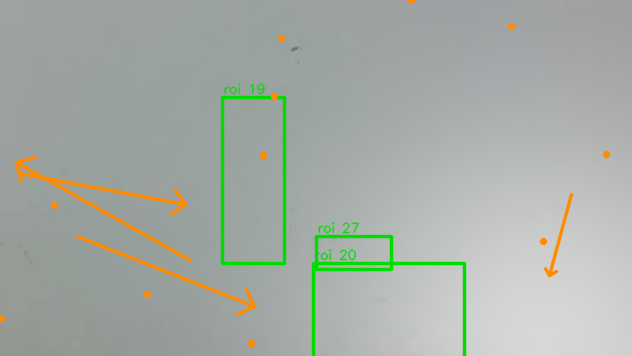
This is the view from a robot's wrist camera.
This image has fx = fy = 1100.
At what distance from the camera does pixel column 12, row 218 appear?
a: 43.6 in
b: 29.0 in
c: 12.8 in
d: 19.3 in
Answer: b
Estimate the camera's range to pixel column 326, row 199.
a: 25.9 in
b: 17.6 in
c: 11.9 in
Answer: a
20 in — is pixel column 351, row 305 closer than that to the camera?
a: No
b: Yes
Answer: a
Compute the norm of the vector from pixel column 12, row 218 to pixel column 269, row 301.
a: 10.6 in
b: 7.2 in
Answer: b
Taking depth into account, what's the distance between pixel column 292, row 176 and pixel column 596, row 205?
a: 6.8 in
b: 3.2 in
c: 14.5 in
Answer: a
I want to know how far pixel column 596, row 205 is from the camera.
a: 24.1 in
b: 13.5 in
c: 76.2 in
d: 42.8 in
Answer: a
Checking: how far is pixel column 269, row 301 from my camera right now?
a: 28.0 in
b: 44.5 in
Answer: a
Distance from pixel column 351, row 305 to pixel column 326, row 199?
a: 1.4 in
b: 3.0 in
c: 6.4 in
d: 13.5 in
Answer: b
